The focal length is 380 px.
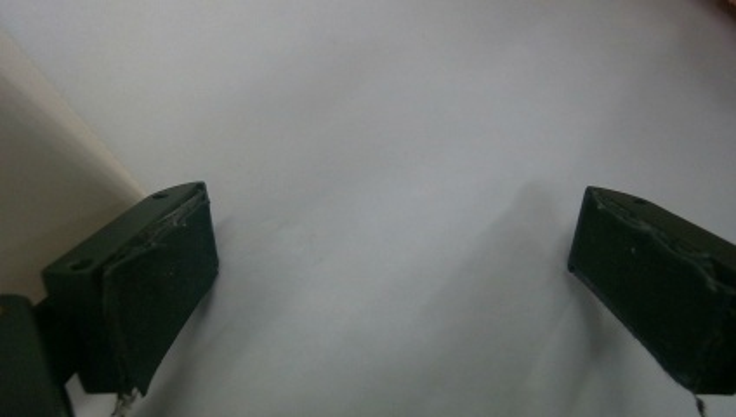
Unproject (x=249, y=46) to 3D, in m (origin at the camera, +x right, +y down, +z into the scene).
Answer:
(-0.041, -0.055, 0.128)

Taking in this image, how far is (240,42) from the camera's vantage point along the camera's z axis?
12.8 cm

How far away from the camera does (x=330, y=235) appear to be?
0.334ft

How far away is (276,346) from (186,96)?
0.082 m

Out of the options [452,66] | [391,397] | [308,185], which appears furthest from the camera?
[452,66]

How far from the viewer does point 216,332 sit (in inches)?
3.53

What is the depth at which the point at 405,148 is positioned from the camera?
11.5cm

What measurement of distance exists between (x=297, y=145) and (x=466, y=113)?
55mm

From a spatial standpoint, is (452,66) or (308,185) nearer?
(308,185)

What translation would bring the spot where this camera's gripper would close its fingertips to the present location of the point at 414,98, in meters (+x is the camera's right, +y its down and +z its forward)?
(0.005, -0.038, 0.011)

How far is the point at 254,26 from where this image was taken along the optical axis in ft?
0.433

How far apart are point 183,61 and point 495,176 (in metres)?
0.107

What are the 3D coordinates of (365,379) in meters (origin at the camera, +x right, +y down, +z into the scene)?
(-0.001, 0.040, 0.088)

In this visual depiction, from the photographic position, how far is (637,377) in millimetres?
83

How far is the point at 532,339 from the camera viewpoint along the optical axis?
0.094 metres

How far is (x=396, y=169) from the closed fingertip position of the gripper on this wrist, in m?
0.014

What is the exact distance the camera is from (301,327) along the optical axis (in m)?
0.092

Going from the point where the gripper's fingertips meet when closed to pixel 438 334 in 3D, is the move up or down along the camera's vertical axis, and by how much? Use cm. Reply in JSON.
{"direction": "down", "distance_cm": 2.9}

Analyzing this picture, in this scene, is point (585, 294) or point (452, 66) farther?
point (452, 66)

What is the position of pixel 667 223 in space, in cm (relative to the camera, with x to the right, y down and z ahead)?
(5.6, 0.3, 7.0)

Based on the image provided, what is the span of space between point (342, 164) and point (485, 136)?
0.150ft

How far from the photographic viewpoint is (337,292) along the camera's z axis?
0.096 m

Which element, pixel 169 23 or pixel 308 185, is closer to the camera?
pixel 308 185

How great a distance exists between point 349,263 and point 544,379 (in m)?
0.055

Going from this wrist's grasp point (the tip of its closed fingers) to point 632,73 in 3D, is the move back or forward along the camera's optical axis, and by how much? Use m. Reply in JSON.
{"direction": "forward", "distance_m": 0.023}

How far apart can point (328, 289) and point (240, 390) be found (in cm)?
3.0

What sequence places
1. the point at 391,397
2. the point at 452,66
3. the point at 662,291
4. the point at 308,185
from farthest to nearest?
the point at 452,66 → the point at 308,185 → the point at 391,397 → the point at 662,291
